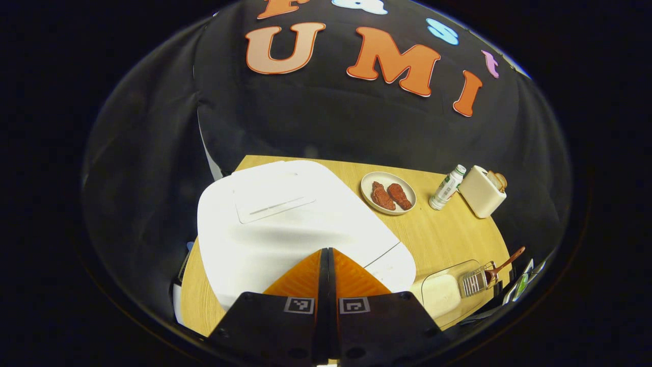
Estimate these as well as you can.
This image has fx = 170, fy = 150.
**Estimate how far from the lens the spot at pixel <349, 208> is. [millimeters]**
216

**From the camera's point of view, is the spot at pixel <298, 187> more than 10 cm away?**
yes

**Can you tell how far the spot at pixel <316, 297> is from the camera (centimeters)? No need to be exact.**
7

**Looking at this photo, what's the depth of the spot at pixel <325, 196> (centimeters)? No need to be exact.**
23

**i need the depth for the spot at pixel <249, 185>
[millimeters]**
230

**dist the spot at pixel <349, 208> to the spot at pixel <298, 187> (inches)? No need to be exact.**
3

